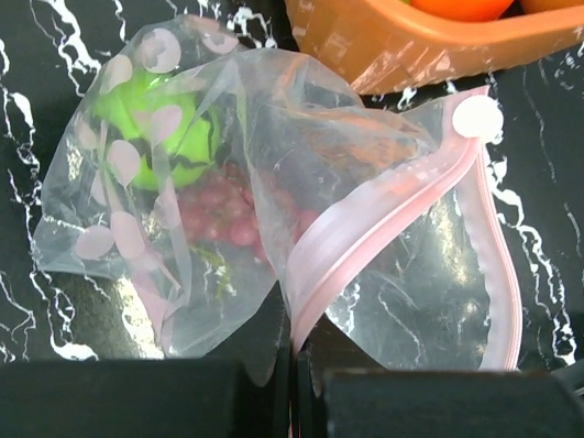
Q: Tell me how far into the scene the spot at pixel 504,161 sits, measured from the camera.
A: Estimated at 38.7 centimetres.
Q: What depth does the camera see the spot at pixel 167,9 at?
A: Roughly 34.4 centimetres from the viewpoint.
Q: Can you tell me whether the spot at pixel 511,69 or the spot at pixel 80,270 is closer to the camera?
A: Should be the spot at pixel 80,270.
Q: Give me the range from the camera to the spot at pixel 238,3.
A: Looks like 35.2 centimetres.
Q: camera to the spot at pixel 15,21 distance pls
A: The spot at pixel 15,21 sits about 32.7 centimetres away.
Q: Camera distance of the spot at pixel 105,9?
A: Around 33.6 centimetres.
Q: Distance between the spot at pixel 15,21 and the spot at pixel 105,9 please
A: Close to 6.4 centimetres.
